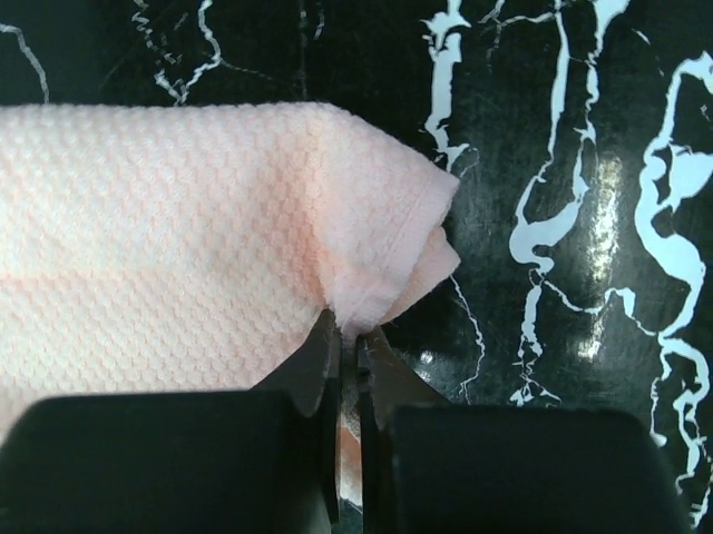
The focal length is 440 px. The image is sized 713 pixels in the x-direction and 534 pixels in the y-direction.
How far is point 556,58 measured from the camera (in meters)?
0.128

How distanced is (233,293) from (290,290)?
0.019 metres

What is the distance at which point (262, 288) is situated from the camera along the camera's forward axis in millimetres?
141

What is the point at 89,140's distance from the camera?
0.130 m

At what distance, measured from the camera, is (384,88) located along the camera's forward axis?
13.3 cm

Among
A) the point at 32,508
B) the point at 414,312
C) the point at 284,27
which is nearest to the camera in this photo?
the point at 32,508

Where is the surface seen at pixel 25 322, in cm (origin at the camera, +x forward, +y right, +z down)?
(14.3, -11.1, 1.7)

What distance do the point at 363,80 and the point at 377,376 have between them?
0.091m

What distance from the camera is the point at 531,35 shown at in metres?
0.127

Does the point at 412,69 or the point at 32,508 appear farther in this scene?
the point at 412,69

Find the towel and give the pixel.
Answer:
(166, 224)

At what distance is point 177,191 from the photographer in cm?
13.2

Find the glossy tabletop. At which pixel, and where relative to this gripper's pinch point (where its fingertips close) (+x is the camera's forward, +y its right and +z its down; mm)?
(601, 367), offset (4, 88, 15)

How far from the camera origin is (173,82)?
0.137 meters

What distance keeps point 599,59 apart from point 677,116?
3.0 cm

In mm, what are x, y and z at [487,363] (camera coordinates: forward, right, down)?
(155, 46, 33)

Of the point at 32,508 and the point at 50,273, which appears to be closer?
the point at 32,508

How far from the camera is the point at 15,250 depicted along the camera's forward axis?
0.135 m

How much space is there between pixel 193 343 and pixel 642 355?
0.155 metres
